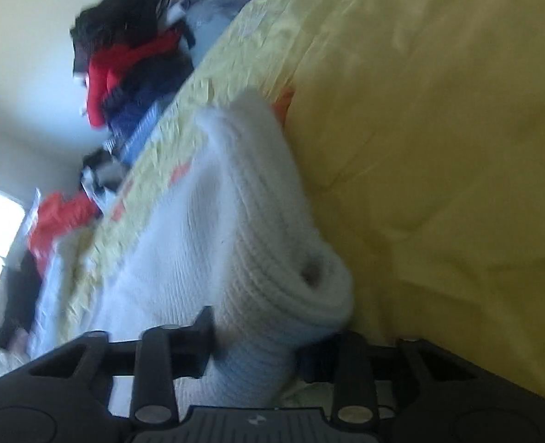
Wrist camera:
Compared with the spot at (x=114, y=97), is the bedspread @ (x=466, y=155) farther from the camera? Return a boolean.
false
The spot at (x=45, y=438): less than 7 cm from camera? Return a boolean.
true
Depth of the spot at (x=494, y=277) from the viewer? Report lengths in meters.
0.089 m
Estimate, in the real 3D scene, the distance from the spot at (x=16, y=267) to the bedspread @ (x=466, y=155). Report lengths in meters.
1.492 m
